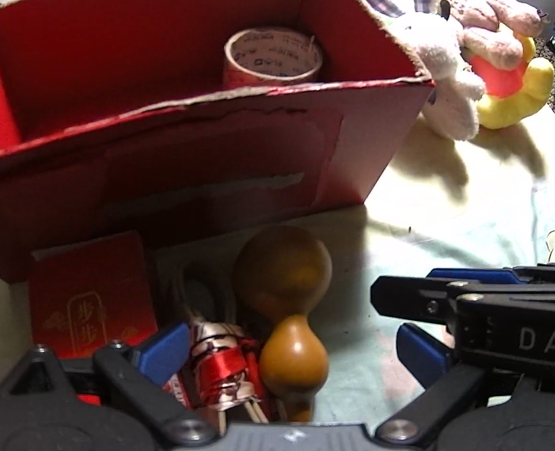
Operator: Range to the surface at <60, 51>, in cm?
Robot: about 25.7 cm
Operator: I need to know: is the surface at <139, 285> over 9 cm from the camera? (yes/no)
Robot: yes
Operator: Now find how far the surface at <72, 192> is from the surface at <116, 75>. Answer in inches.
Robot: about 7.4 in
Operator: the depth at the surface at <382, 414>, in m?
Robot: about 0.210 m
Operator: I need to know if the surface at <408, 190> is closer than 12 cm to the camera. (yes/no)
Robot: no
